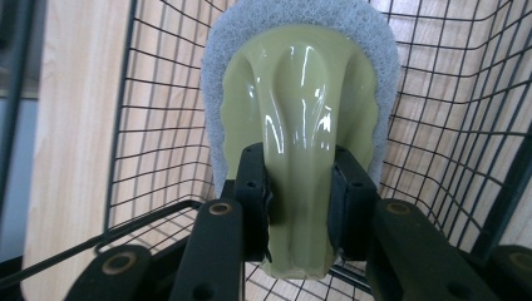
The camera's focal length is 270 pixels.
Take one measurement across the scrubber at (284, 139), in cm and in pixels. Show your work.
Physical size ≈ 7.2 cm
Edges: (210, 139), (385, 139)
Size in the image = 385 - 210 = 175 px
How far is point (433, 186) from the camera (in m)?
0.149
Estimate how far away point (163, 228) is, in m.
0.234
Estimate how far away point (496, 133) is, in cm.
12.5
